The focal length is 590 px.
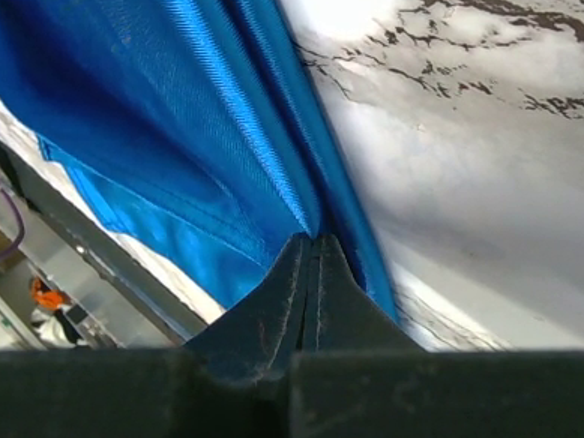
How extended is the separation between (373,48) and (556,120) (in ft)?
0.12

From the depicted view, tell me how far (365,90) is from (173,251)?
0.651 feet

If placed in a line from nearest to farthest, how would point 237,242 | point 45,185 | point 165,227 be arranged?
point 237,242, point 165,227, point 45,185

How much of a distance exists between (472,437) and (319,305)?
0.07 metres

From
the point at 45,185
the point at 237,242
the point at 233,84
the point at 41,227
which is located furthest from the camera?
the point at 41,227

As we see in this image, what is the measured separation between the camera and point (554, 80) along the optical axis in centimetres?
8.4

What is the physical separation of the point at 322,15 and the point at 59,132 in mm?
165

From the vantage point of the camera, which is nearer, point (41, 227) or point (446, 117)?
point (446, 117)

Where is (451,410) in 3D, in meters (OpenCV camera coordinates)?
(0.009, 0.010, 0.032)

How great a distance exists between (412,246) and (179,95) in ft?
0.25

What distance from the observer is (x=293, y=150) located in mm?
138

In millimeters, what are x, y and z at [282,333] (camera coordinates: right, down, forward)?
(-1, 16, 87)

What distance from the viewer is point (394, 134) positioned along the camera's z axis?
12.0cm

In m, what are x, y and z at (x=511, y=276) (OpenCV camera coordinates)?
(0.047, 0.012, 0.125)

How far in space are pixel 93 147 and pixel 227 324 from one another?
161 mm

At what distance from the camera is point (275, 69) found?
0.12m

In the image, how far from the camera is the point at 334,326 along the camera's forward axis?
0.291 feet

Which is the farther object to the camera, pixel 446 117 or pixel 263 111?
pixel 263 111

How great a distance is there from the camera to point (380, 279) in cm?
16.1

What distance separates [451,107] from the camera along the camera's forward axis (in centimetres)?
10.4

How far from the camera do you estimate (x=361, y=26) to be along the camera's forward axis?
0.347ft

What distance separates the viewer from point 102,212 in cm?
34.5

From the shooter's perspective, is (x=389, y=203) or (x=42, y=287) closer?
(x=389, y=203)
